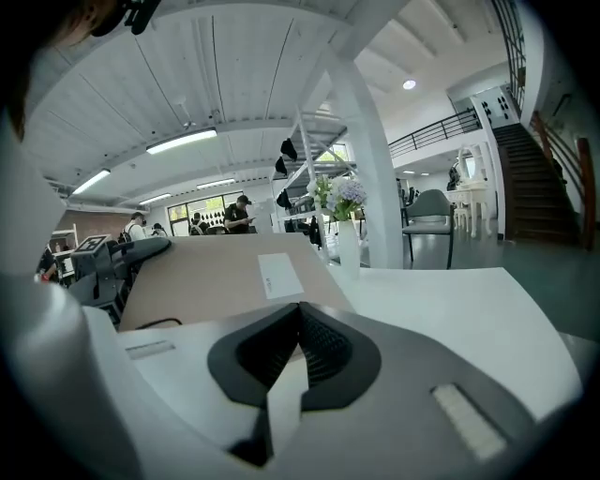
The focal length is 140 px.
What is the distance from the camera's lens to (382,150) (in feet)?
3.228

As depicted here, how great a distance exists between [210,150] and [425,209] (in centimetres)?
392.7

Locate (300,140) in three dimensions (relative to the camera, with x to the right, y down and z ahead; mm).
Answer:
(-2, -1047, 1396)

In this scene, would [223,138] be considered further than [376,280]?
Yes

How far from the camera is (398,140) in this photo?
494.5 centimetres

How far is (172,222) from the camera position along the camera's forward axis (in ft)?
13.164

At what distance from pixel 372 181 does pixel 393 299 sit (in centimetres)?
99.3

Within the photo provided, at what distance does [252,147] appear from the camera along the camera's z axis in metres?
3.046

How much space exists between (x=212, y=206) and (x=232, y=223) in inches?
126.17

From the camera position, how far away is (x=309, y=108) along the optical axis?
1726 mm

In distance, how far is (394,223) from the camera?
105.6 cm

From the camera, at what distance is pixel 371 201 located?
1.091 m

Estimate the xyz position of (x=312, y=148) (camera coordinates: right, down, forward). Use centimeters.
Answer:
(15.7, -113.4, 169.0)

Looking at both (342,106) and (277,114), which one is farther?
(277,114)

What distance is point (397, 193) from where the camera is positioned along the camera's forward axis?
1.048 metres

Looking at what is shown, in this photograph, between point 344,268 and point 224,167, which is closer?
point 344,268

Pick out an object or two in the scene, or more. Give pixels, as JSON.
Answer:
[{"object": "folder", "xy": [217, 273]}]

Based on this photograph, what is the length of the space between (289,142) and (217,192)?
429.3cm
